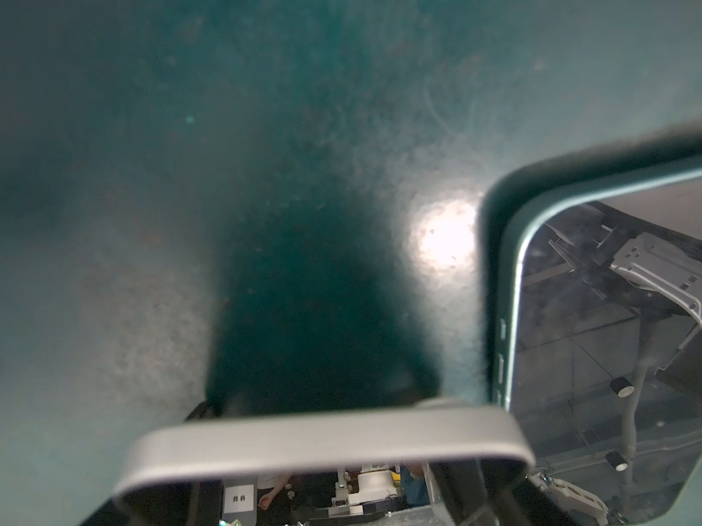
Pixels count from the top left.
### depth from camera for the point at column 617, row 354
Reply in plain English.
The distance from the camera to the point at column 617, row 354 is 3.8 in.

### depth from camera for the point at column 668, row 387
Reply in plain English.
The distance from the camera to the point at column 668, row 387 is 4.1 in.

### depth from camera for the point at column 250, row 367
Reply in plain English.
The distance from the camera to the point at column 250, row 367 is 3.5 in.

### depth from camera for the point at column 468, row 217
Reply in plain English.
The distance from the camera to the point at column 468, row 217 is 3.0 in.

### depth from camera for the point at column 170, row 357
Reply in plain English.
The distance from the camera to the point at column 170, row 357 is 3.3 in.

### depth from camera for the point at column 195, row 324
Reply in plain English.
The distance from the camera to the point at column 195, row 324 is 3.2 in.

